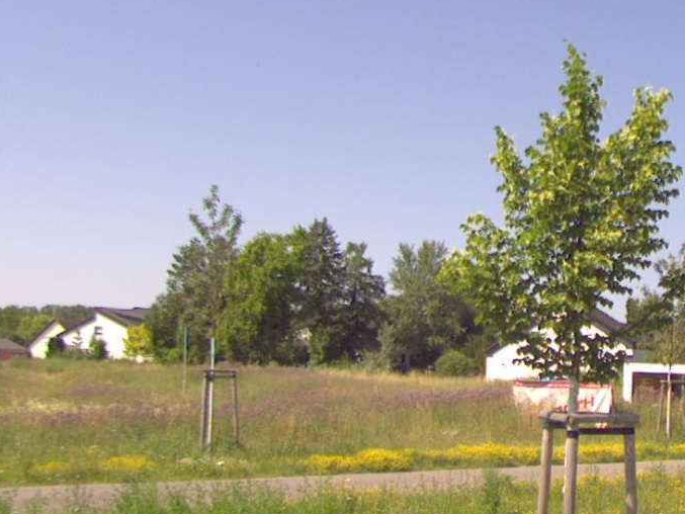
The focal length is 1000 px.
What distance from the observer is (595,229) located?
20.2 ft

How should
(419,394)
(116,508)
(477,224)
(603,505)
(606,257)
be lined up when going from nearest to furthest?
(606,257) → (477,224) → (116,508) → (603,505) → (419,394)

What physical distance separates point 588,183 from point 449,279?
1.15 metres

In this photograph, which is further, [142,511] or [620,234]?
[142,511]

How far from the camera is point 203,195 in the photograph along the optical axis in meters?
20.1

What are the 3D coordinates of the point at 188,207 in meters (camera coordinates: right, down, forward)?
(-2.90, -0.88, 20.57)

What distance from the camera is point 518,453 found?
21419 millimetres

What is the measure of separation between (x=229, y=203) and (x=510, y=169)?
46.0 ft

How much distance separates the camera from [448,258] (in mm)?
6964

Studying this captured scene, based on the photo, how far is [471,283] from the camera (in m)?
6.98

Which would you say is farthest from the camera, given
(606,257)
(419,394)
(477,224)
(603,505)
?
(419,394)

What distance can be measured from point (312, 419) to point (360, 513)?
13.9 metres

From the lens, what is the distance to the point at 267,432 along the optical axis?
70.5 ft

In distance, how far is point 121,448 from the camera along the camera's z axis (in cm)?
1887

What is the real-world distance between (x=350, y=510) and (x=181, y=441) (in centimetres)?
772

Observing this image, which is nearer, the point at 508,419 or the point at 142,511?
the point at 142,511

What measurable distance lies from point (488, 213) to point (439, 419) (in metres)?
25.4

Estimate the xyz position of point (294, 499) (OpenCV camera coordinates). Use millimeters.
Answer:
(-590, 2934, 12693)

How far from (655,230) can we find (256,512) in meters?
5.78

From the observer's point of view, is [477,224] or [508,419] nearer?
[477,224]

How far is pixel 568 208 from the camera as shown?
640 cm

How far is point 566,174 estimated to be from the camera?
21.6ft

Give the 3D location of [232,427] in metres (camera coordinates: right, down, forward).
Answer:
(-2.48, 3.78, 23.51)
